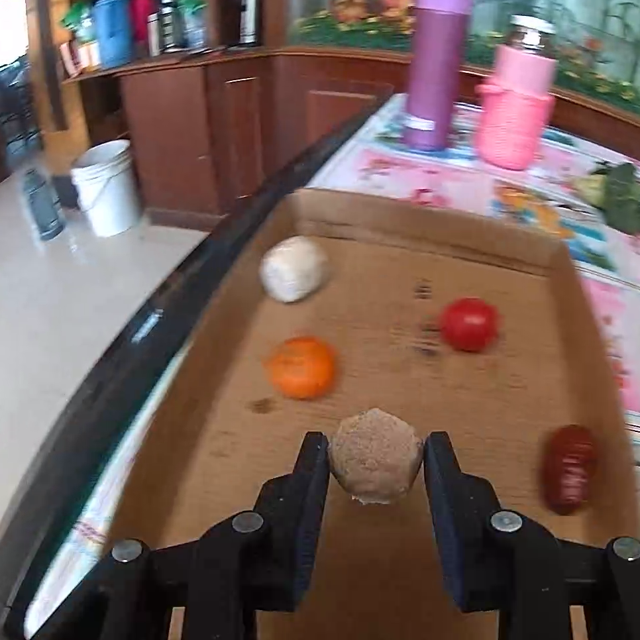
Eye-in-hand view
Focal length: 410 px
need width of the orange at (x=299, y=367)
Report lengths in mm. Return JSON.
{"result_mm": 34}
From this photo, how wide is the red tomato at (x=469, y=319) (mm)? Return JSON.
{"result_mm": 33}
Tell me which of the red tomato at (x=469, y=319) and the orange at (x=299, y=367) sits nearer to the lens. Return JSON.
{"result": "orange"}
